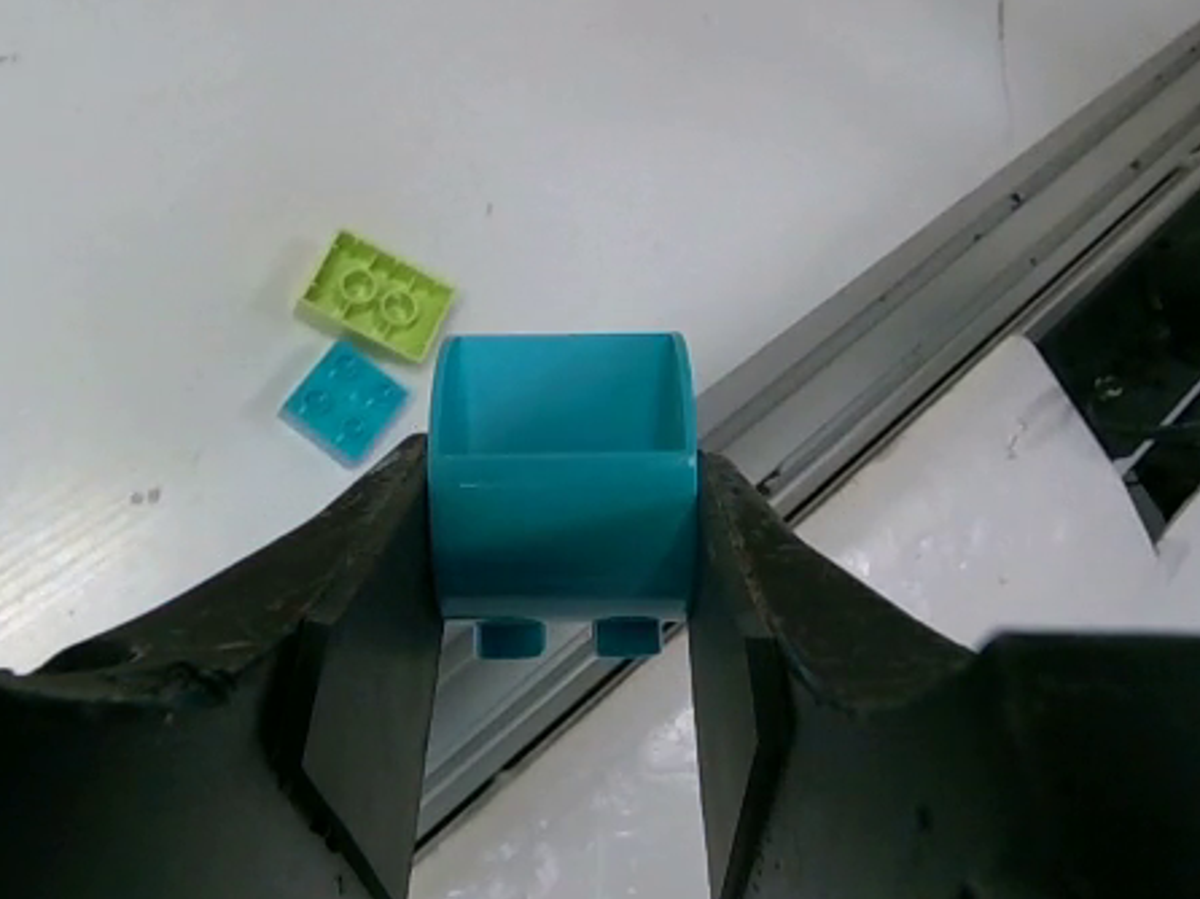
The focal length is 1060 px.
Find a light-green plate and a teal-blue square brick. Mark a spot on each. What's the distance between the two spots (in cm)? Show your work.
Light-green plate: at (375, 294), depth ≈ 37.1 cm
Teal-blue square brick: at (558, 472), depth ≈ 12.6 cm
Offset in the image plane ≈ 8.4 cm
Depth offset = 37.1 - 12.6 = 24.5 cm
Distance = sqrt(offset in the image plane^2 + depth offset^2) = sqrt(8.4^2 + 24.5^2) = 25.9 cm
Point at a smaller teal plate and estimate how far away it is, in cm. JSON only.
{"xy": [343, 402], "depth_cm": 36.0}
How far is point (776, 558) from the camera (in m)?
0.100
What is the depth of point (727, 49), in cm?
48.2
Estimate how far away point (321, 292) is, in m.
0.373
